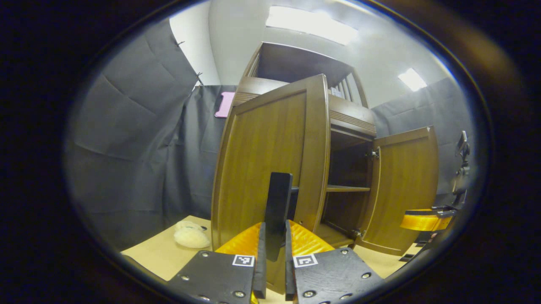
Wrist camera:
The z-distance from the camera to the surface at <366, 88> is 62.8cm.
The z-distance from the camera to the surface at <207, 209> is 66.3cm.
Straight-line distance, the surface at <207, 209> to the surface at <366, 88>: 132.9cm.
